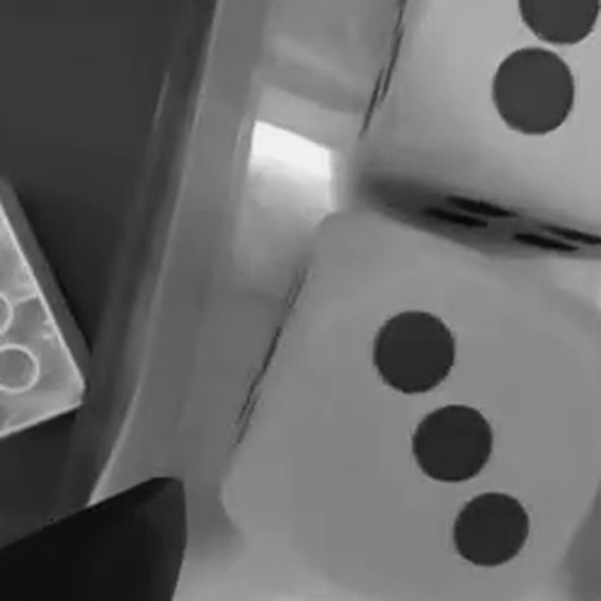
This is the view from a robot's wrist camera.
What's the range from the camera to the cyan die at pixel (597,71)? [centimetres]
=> 15.8
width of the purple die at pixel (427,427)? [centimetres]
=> 7.8
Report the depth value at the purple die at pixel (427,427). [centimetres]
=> 16.6
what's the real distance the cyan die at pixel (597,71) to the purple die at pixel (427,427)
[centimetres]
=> 8.0
